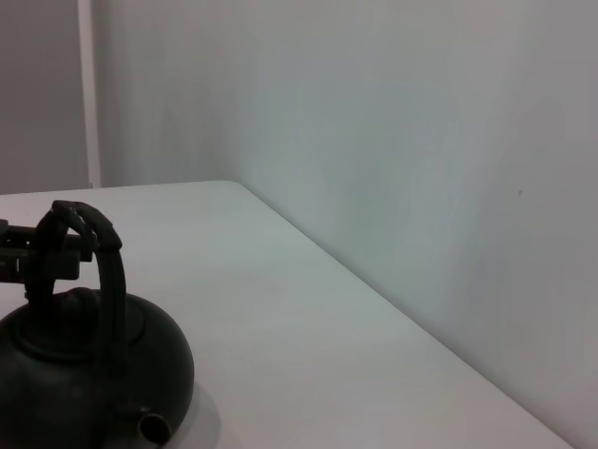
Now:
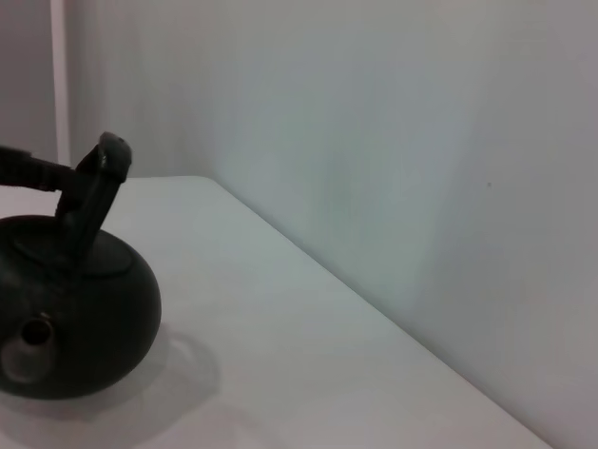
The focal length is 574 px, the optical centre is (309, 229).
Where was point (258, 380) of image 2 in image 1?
[290, 390]
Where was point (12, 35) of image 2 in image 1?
[41, 41]
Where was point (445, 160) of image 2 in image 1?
[475, 169]
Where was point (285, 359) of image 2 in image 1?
[317, 368]
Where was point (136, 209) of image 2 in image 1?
[167, 216]
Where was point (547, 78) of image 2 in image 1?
[580, 89]
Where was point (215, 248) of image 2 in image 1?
[244, 255]
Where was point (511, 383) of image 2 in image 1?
[544, 394]
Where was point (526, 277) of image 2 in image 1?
[559, 288]
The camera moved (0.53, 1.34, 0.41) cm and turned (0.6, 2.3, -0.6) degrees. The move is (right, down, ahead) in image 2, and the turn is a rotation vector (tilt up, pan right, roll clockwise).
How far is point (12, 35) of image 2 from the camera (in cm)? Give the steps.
Match in image 1: (41, 41)
Lens distortion: small
Without the rotation = (41, 41) rotated by (-0.6, -2.3, 0.6) degrees = (15, 41)
Shift in y = 41 - 35 = 6 px, too small to triangulate
Estimated depth ≈ 129.2 cm
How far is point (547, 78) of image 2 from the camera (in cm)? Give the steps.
Match in image 1: (580, 89)
Lens distortion: small
Without the rotation = (580, 89) rotated by (-0.6, -2.3, 0.6) degrees = (553, 100)
Shift in y = 100 - 78 = 22 px
Pixels from centre = 100 - 229 = -129 px
Depth = (focal length · move down - pixels from centre · move ahead) / shift = (574 · 1.34 - (-129) · 0.41) / 22 = (769.16 - (-52.89)) / 22 = 822.05 / 22 = 37.4 cm
